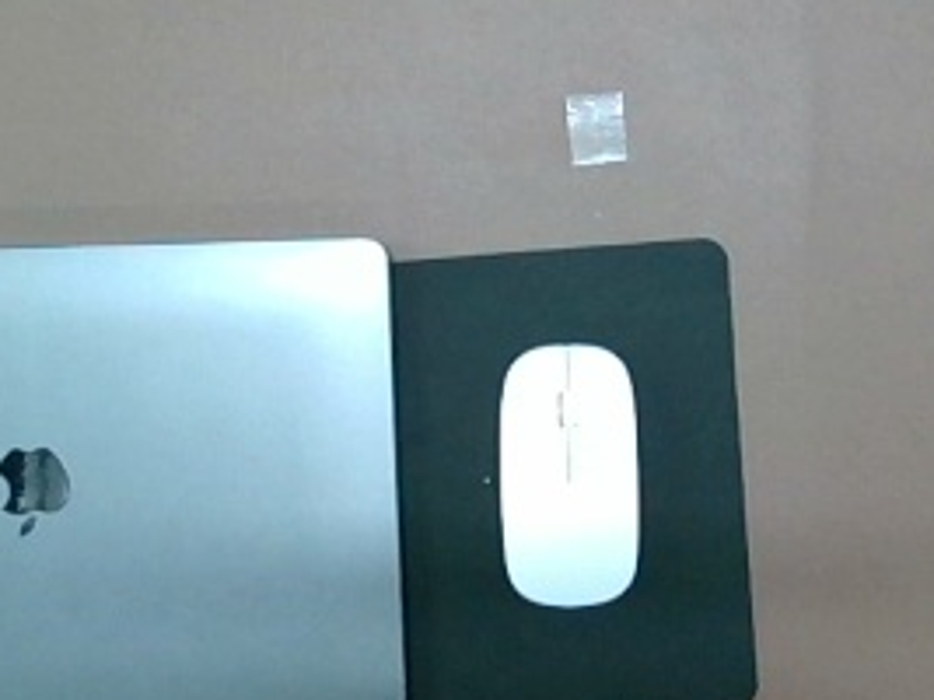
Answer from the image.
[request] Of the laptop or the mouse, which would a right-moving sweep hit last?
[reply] the mouse
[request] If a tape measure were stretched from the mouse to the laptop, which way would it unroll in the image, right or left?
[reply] left
